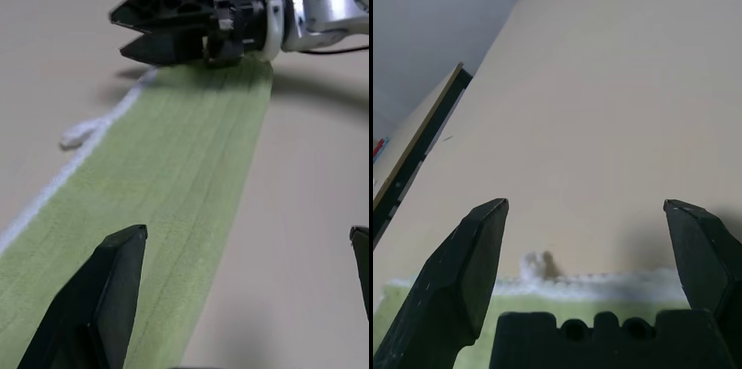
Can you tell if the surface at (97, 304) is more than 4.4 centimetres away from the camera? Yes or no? Yes
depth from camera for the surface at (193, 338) 18.3 centimetres
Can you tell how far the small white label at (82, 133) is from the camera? 28.1 centimetres
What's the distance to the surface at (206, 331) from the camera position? 18.5 centimetres
